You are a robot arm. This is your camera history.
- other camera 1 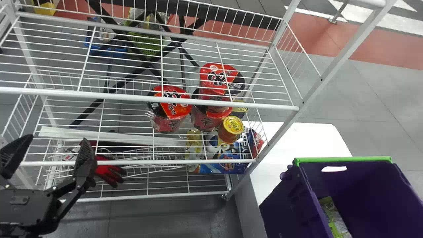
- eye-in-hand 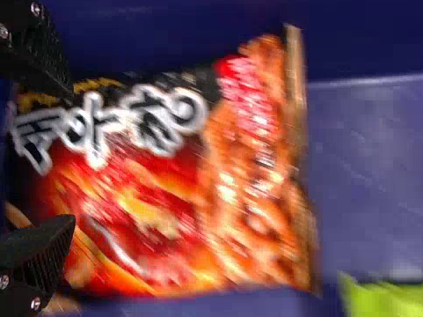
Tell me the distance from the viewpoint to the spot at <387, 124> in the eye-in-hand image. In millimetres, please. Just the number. 252
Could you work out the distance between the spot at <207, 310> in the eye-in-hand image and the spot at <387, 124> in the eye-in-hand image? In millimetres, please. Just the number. 180
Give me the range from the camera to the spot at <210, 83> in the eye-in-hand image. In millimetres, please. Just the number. 214
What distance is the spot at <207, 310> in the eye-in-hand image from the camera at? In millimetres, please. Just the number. 223
